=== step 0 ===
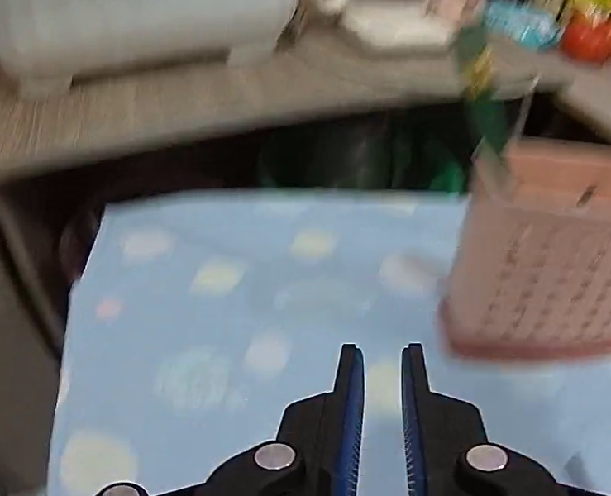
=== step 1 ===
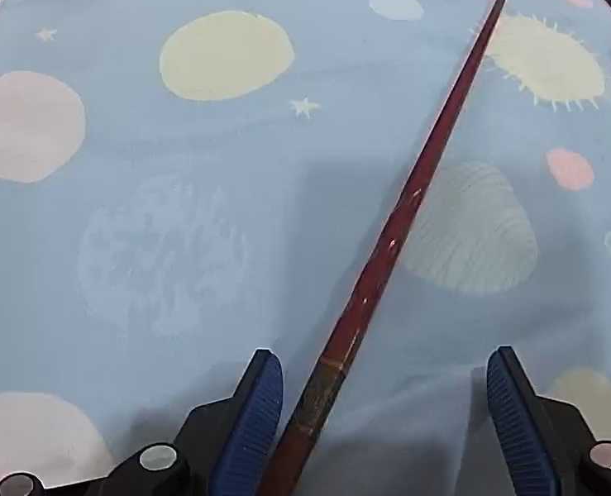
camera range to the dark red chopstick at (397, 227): 15 centimetres
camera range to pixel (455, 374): 13 centimetres
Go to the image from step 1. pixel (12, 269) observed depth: 13 centimetres
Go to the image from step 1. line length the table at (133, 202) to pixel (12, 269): 4 centimetres
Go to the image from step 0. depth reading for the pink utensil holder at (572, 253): 28 centimetres
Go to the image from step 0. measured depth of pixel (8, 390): 68 centimetres
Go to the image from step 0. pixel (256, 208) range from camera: 47 centimetres
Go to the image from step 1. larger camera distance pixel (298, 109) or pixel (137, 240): Pixel (298, 109)
